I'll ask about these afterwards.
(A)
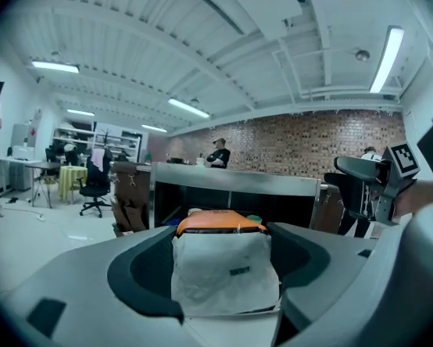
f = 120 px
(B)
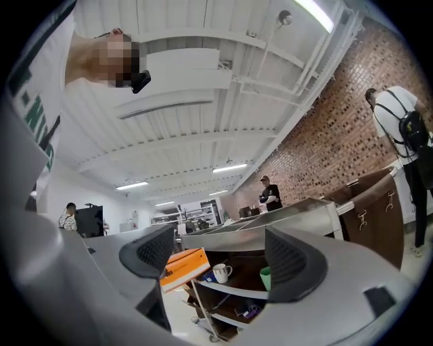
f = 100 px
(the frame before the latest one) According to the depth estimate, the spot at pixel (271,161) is 2.56 metres from the camera.
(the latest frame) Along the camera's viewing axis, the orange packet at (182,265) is 0.22 metres out.
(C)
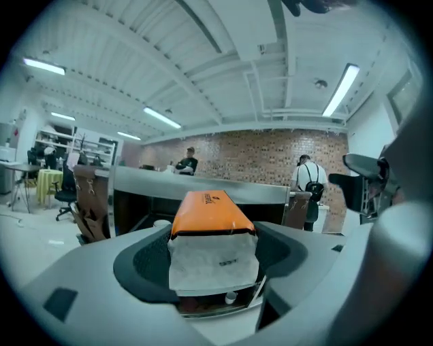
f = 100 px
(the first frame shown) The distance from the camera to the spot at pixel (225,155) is 2.37 metres.
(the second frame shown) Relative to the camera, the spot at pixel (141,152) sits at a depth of 1.90 metres.
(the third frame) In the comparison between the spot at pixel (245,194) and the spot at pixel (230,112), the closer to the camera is the spot at pixel (245,194).
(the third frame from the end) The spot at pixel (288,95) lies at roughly 2.14 metres from the camera.
